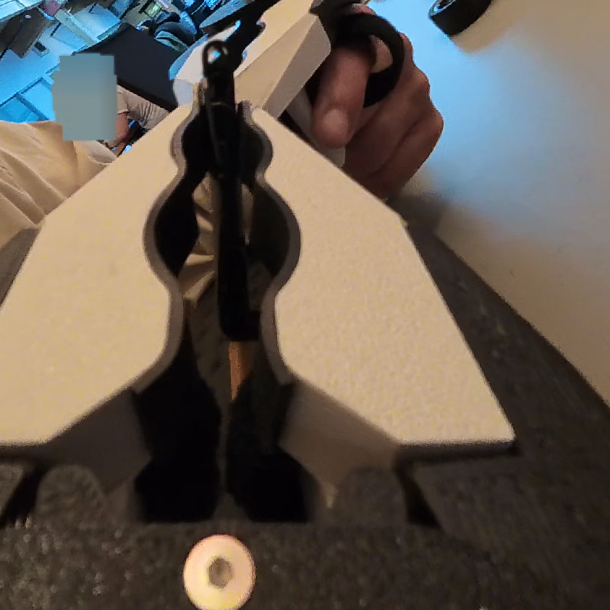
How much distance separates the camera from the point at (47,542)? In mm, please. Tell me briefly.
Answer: Close to 55 mm.
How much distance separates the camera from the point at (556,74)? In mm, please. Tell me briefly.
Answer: Close to 300 mm.
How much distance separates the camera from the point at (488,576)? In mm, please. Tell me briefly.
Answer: Close to 58 mm.
